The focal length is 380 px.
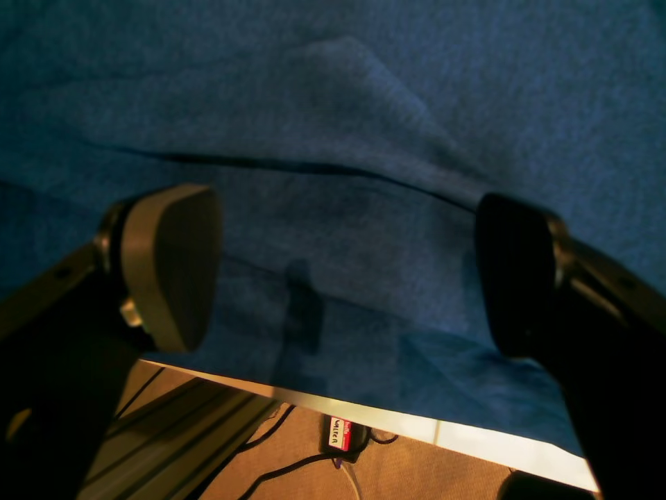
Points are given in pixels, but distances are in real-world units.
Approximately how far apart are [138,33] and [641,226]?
0.957ft

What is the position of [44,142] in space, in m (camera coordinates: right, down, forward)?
(-0.193, -0.072, 0.257)

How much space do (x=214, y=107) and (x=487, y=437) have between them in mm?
231

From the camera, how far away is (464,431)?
0.195 metres

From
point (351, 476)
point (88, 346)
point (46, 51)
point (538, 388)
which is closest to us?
point (88, 346)

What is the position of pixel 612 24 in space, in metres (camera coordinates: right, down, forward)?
(0.124, -0.100, 0.164)

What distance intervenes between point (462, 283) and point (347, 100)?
109 mm

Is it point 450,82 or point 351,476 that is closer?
point 450,82

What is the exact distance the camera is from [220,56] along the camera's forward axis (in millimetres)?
219

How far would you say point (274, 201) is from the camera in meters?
0.211

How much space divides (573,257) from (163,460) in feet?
1.037

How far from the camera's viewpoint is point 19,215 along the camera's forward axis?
27.4 cm

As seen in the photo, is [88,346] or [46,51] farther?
[46,51]

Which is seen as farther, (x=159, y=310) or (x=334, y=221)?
(x=334, y=221)

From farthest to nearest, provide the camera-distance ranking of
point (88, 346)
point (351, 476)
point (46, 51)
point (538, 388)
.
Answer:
point (351, 476)
point (46, 51)
point (538, 388)
point (88, 346)

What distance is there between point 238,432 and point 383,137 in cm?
30.1

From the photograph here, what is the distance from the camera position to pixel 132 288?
0.073m

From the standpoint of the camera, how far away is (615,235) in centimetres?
16.4

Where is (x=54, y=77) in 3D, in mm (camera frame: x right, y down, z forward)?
(-185, -115, 256)

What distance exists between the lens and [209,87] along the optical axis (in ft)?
0.721

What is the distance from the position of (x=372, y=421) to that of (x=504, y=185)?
0.143 meters

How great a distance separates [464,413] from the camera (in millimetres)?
188

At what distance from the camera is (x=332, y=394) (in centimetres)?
20.9
